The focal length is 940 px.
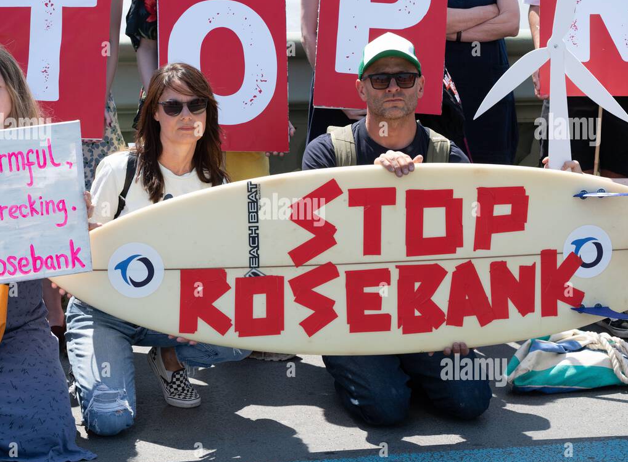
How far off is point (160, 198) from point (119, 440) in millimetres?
924

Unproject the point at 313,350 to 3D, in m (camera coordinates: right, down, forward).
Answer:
(0.00, 0.45, 3.50)

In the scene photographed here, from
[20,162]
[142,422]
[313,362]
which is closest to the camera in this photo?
[20,162]

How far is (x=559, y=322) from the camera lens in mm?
3671

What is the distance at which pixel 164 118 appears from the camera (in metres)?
3.58

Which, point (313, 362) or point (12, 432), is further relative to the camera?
point (313, 362)

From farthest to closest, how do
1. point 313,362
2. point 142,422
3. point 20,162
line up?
point 313,362 > point 142,422 > point 20,162

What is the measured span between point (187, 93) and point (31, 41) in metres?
1.14

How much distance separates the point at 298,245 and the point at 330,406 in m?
0.72

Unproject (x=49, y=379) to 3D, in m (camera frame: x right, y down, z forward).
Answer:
(-0.94, 0.53, 3.31)

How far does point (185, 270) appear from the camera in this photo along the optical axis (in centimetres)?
344

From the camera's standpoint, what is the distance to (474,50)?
4625 millimetres

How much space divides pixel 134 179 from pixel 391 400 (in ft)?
4.27

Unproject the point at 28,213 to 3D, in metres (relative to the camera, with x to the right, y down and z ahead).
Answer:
(-0.94, -0.06, 3.07)

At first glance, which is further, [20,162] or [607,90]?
[607,90]

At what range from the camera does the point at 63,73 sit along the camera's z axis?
14.1 feet

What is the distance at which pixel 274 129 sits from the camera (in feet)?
14.2

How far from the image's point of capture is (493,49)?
15.3ft

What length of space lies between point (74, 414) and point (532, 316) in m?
1.82

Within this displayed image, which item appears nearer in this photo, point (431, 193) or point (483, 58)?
point (431, 193)

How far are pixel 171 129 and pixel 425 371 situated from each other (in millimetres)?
1364

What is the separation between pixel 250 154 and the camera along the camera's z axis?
175 inches

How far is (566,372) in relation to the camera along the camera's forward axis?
3863mm
